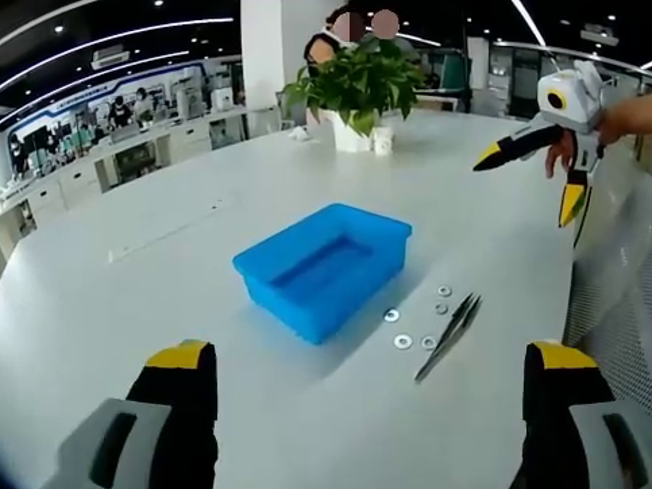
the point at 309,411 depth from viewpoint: 19 centimeters.
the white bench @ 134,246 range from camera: 44 centimeters.
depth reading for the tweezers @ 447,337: 23 centimeters.
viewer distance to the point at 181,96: 281 centimeters.
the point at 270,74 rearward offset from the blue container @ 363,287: 290 centimeters.
